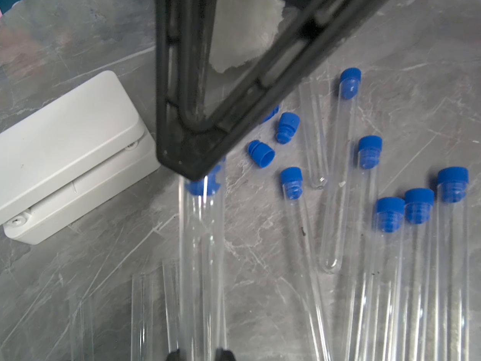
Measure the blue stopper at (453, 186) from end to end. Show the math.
Real size ≈ 2.3 cm
Edges: (452, 167), (454, 202)
Size in pixels = √((454 − 452)² + (202 − 167)²) = 35 px
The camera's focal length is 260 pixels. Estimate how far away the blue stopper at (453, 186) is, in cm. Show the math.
Distance from the camera = focal length × real size / size in pixels = 260 × 2.3 / 35 = 17.1 cm
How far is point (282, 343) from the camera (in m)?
0.17
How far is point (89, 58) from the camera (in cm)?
29.8
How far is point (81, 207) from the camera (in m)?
0.22
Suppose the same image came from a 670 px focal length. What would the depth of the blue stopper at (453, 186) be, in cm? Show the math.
Distance from the camera = focal length × real size / size in pixels = 670 × 2.3 / 35 = 44.0 cm
